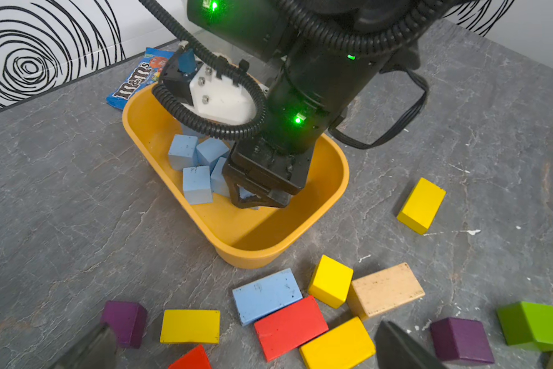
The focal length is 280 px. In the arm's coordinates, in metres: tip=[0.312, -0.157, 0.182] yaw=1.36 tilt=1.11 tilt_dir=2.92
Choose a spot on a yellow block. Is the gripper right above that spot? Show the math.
Yellow block: at (342, 347)
Going straight down, the gripper lands at: (238, 368)
Error right in the image: about 0.088 m
Error up in the image: about 0.013 m
Image right, in the arm's axes = (cos(yaw), sin(yaw)) = (cos(1.36), sin(1.36)) = (0.209, 0.978)
Image up, in the arm's axes = (-sin(yaw), cos(yaw)) = (-0.978, 0.209)
Move = error right * image right + error up * image up = 0.088 * (0.209, 0.978) + 0.013 * (-0.978, 0.209) = (0.006, 0.089) m
Goal = tip + move = (0.312, -0.157) + (0.006, 0.089) = (0.318, -0.068) m
Length of the move = sqrt(0.006^2 + 0.089^2) = 0.089 m
Lined up (within 0.02 m)? 0.089 >= 0.02, so no
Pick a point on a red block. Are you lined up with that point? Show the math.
Red block: at (295, 325)
Going straight down, the gripper lands at: (238, 368)
Error right in the image: about 0.049 m
Error up in the image: about 0.028 m
Image right, in the arm's axes = (cos(yaw), sin(yaw)) = (cos(1.36), sin(1.36)) = (0.209, 0.978)
Image up, in the arm's axes = (-sin(yaw), cos(yaw)) = (-0.978, 0.209)
Move = error right * image right + error up * image up = 0.049 * (0.209, 0.978) + 0.028 * (-0.978, 0.209) = (-0.017, 0.054) m
Goal = tip + move = (0.312, -0.157) + (-0.017, 0.054) = (0.295, -0.103) m
Length of the move = sqrt((-0.017)^2 + 0.054^2) = 0.057 m
Lined up (within 0.02 m)? 0.057 >= 0.02, so no
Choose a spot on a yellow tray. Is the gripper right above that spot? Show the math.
Yellow tray: at (251, 236)
Going straight down, the gripper lands at: (238, 368)
Error right in the image: about 0.012 m
Error up in the image: about 0.111 m
Image right, in the arm's axes = (cos(yaw), sin(yaw)) = (cos(1.36), sin(1.36)) = (0.209, 0.978)
Image up, in the arm's axes = (-sin(yaw), cos(yaw)) = (-0.978, 0.209)
Move = error right * image right + error up * image up = 0.012 * (0.209, 0.978) + 0.111 * (-0.978, 0.209) = (-0.106, 0.035) m
Goal = tip + move = (0.312, -0.157) + (-0.106, 0.035) = (0.206, -0.122) m
Length of the move = sqrt((-0.106)^2 + 0.035^2) = 0.112 m
Lined up (within 0.02 m)? 0.112 >= 0.02, so no
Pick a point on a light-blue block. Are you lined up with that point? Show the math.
Light-blue block: at (273, 291)
Going straight down, the gripper lands at: (238, 368)
Error right in the image: about 0.031 m
Error up in the image: about 0.055 m
Image right, in the arm's axes = (cos(yaw), sin(yaw)) = (cos(1.36), sin(1.36)) = (0.209, 0.978)
Image up, in the arm's axes = (-sin(yaw), cos(yaw)) = (-0.978, 0.209)
Move = error right * image right + error up * image up = 0.031 * (0.209, 0.978) + 0.055 * (-0.978, 0.209) = (-0.047, 0.042) m
Goal = tip + move = (0.312, -0.157) + (-0.047, 0.042) = (0.265, -0.115) m
Length of the move = sqrt((-0.047)^2 + 0.042^2) = 0.063 m
Lined up (within 0.02 m)? 0.063 >= 0.02, so no
